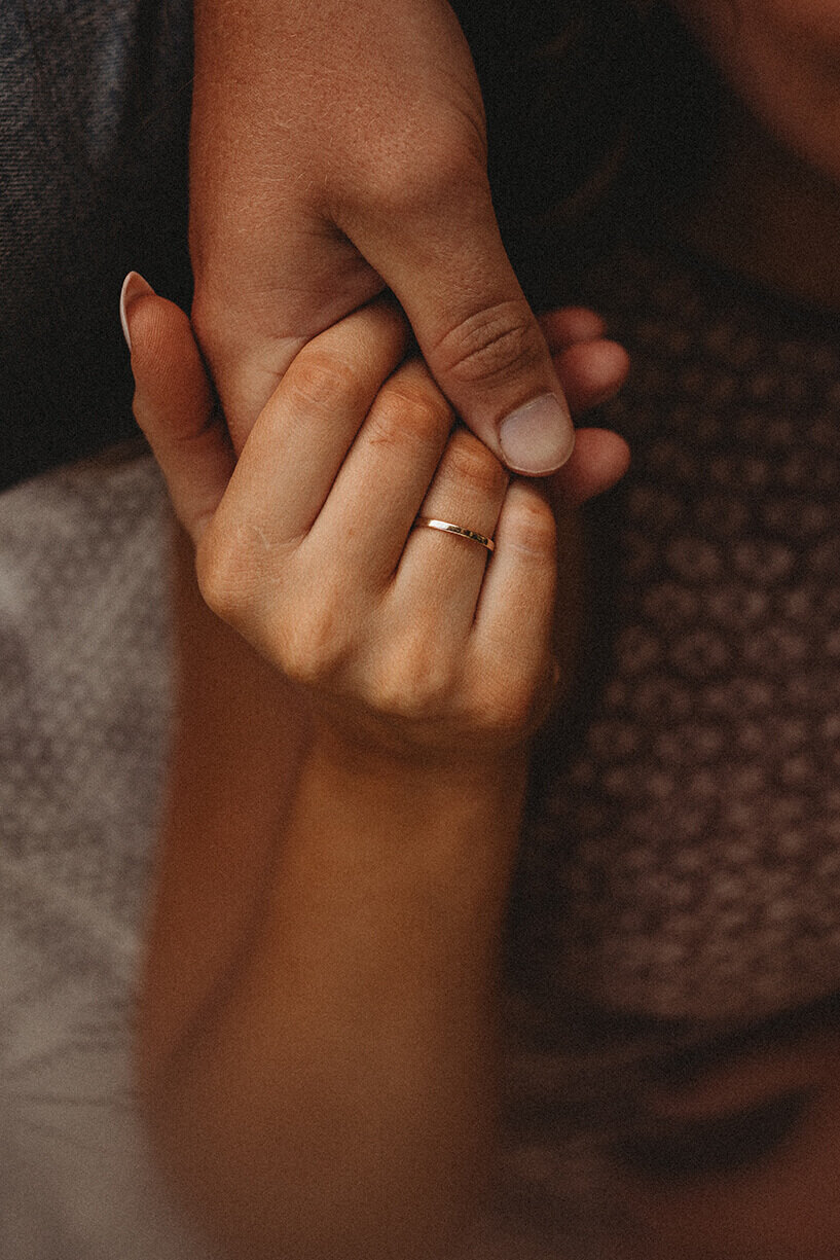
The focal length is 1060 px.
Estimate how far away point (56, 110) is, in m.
0.247
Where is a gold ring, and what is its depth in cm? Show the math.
Pixel: (457, 531)
Endpoints: (417, 518), (495, 544)
Size in pixels = √((495 - 417)² + (544 - 518)²) = 82 px
Real size ≈ 1.8 cm
Depth = focal length × real size / size in pixels = 1060 × 1.8 / 82 = 23.3 cm
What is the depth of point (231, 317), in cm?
23.7
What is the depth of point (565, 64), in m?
0.289
